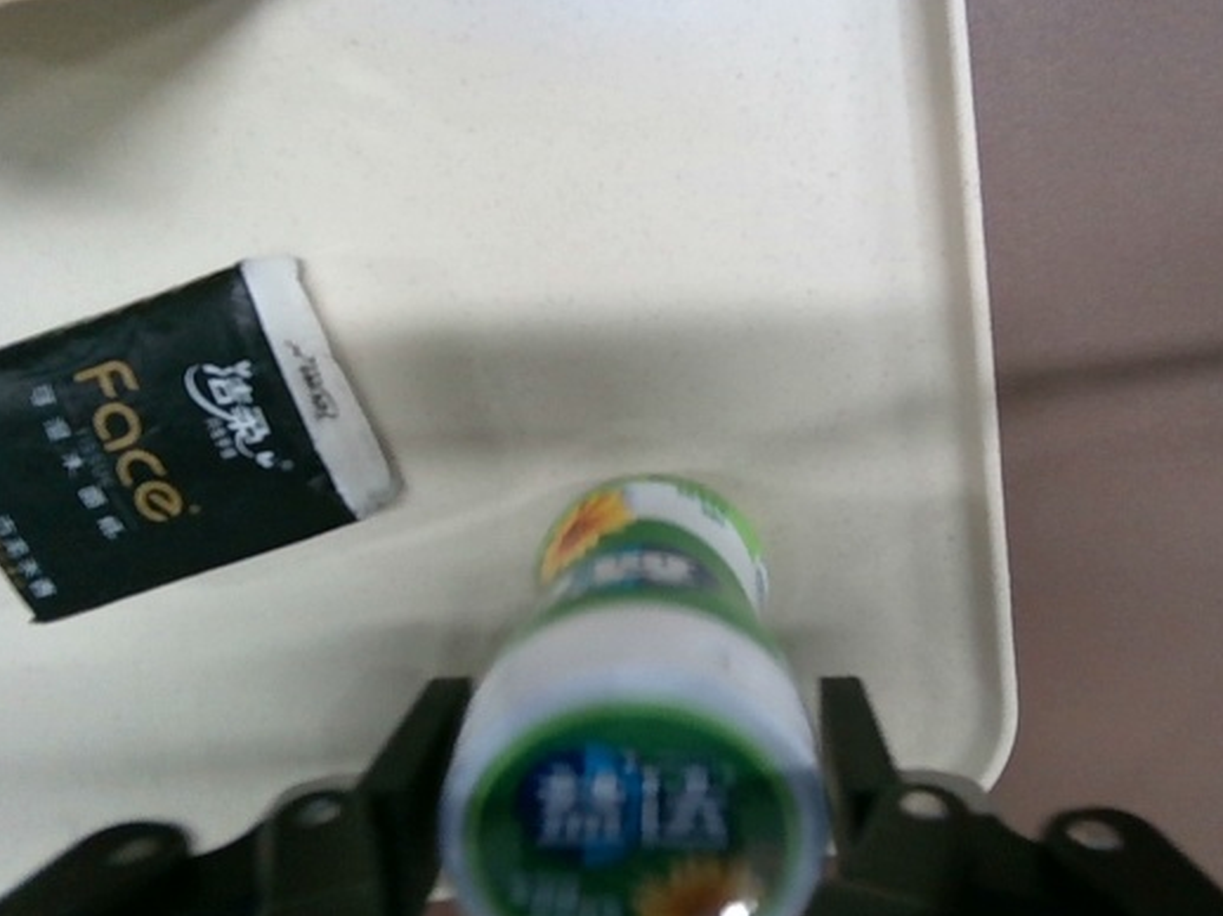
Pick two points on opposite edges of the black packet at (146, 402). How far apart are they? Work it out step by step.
True size ≈ 5.3 cm
Opposite edges: (114, 311), (205, 569)
Size in the image = √((205 - 114)² + (569 - 311)²) = 274 px
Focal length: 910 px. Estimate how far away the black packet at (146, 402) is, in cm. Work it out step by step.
Distance from the camera = focal length × true size / size in the image = 910 × 5.3 / 274 = 17.6 cm
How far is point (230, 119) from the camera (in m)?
0.183
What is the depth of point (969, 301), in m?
0.189
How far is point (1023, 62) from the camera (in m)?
0.181
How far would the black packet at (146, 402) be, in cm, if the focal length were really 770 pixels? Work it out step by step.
Distance from the camera = focal length × true size / size in the image = 770 × 5.3 / 274 = 14.9 cm
